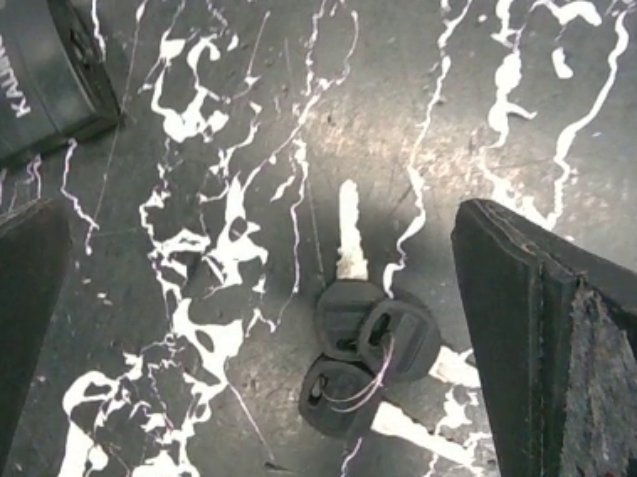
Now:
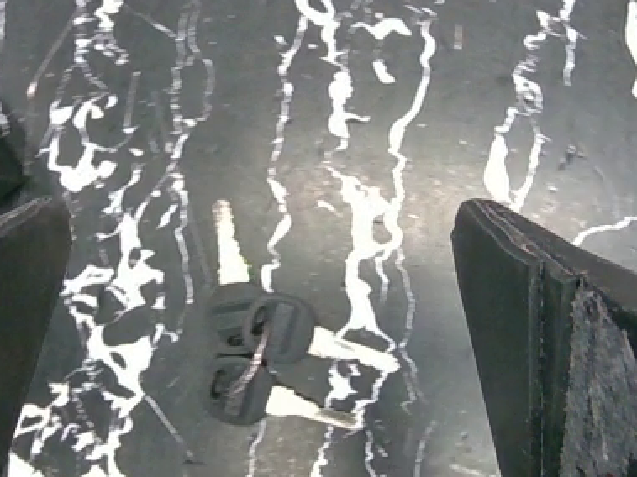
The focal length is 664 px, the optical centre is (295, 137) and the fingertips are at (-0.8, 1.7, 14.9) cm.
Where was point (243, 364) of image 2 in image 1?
[353, 374]
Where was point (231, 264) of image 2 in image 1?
[349, 256]
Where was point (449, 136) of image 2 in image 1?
[627, 153]
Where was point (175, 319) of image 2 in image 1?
[276, 307]
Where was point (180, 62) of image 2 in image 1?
[321, 10]
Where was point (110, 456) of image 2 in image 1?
[182, 443]
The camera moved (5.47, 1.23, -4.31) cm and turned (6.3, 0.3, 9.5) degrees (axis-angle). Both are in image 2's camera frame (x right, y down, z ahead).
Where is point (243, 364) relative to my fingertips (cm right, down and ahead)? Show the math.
In image 1: (353, 374)
Lens distortion: small
Corrected for the turn = (353, 374) rotated by (-6.3, -0.3, -9.5) degrees = (398, 446)
Shift in x = 398 - 243 = 155 px
Pixels from centre = 398 - 295 = 103 px
Depth = (focal length · move right - pixels from centre · move ahead) / shift = (664 · 5.47 - 103 · (-4.31)) / 155 = (3632.08 - (-443.93)) / 155 = 4076.01 / 155 = 26.3 cm
Right of the camera = (x - centre x) · depth / focal length = (243 - 295) · 26.3 / 664 = -2.1 cm
Down from the camera = (y - centre y) · depth / focal length = (364 - 137) · 26.3 / 664 = 9.0 cm
Offset = (right, down, depth) - fingertips = (-2.1, 9.0, 26.3) - (-0.8, 1.7, 14.9) = (-1.3, 7.3, 11.4) cm
Would closing now pinch that exact spot? no
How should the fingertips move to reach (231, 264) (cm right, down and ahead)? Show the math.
In image 1: (349, 256)
Lens distortion: small
Corrected for the turn = (349, 256) rotated by (-6.3, -0.3, -9.5) degrees = (372, 322)
Shift in x = 372 - 231 = 141 px
Pixels from centre = 372 - 295 = 77 px
Depth = (focal length · move right - pixels from centre · move ahead) / shift = (664 · 5.47 - 77 · (-4.31)) / 141 = (3632.08 - (-331.87)) / 141 = 3963.95 / 141 = 28.1 cm
Right of the camera = (x - centre x) · depth / focal length = (231 - 295) · 28.1 / 664 = -2.7 cm
Down from the camera = (y - centre y) · depth / focal length = (264 - 137) · 28.1 / 664 = 5.4 cm
Offset = (right, down, depth) - fingertips = (-2.7, 5.4, 28.1) - (-0.8, 1.7, 14.9) = (-1.9, 3.7, 13.2) cm
Would closing now pinch that exact spot? no
